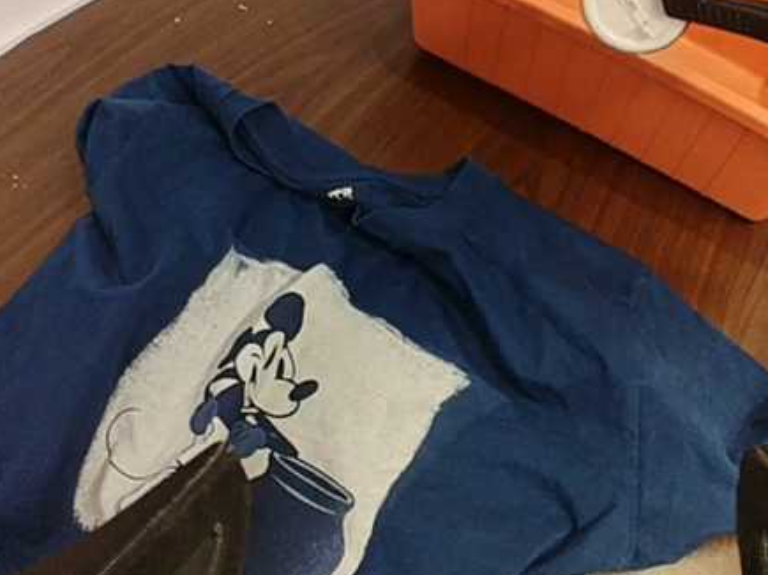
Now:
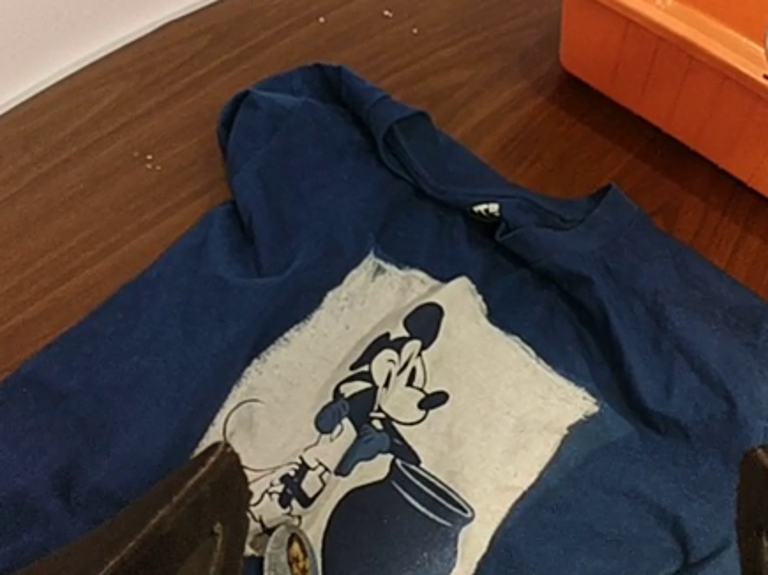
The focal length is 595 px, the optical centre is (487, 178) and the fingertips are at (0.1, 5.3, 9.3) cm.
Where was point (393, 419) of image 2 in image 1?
[266, 413]
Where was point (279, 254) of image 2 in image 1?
[141, 260]
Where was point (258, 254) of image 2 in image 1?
[121, 263]
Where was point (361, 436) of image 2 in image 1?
[235, 433]
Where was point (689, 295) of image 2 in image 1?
[553, 260]
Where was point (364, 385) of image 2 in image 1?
[231, 382]
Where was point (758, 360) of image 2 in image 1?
[631, 318]
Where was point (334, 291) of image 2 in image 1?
[198, 292]
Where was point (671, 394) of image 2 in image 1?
[541, 360]
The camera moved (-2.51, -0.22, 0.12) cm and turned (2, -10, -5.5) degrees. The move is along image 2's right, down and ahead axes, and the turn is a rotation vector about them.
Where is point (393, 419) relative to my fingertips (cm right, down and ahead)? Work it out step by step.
Same point in image 1: (266, 413)
Lens distortion: too large to triangulate
Estimated depth ≈ 26.4 cm
Right of the camera ≈ -4.4 cm
Down from the camera ≈ 11.4 cm
From the fingertips = (right, down, depth) - fingertips = (-4.4, 11.4, 26.4) - (0.1, 5.3, 9.3) = (-4.5, 6.1, 17.1) cm
If I closed now, would that point be between the fingertips? no
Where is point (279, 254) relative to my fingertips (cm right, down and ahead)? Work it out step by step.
Same point in image 1: (141, 260)
Lens distortion: too large to triangulate
Estimated depth ≈ 29.4 cm
Right of the camera ≈ -10.7 cm
Down from the camera ≈ 3.9 cm
From the fingertips = (right, down, depth) - fingertips = (-10.7, 3.9, 29.4) - (0.1, 5.3, 9.3) = (-10.8, -1.4, 20.1) cm
If I closed now, would that point be between the fingertips? no
